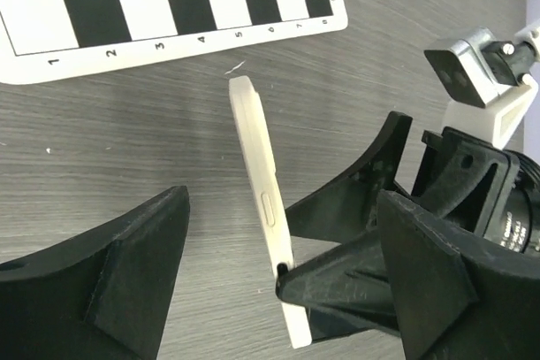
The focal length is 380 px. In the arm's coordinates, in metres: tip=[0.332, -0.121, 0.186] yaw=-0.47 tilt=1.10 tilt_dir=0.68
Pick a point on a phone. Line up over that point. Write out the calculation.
Phone: at (245, 96)
Where the gripper would land: (136, 187)
Gap right in the picture ≈ -0.001 m
Gap up in the picture ≈ 0.043 m
Picture right, in the arm's axes = (cos(yaw), sin(yaw)) = (cos(-0.47), sin(-0.47)) = (0.892, -0.453)
Picture up, in the arm's axes = (-sin(yaw), cos(yaw)) = (0.453, 0.892)
Move = gap right · picture right + gap up · picture up = -0.001 · (0.892, -0.453) + 0.043 · (0.453, 0.892) = (0.019, 0.039) m
Target = tip + move = (0.332, -0.121) + (0.019, 0.039) = (0.351, -0.082) m
Distance to move = √(0.019² + 0.039²) = 0.043 m
Already lined up (within 0.02 m)? 0.043 ≥ 0.02, so no
